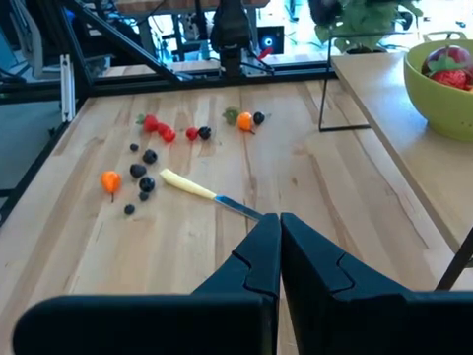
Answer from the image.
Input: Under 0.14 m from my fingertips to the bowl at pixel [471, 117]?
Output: no
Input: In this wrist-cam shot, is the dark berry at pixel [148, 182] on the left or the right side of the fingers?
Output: left
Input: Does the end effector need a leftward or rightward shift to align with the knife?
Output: left
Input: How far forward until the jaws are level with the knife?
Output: 0.377 m
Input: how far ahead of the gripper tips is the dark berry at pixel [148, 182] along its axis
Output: 0.371 m
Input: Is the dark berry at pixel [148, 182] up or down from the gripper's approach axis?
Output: down
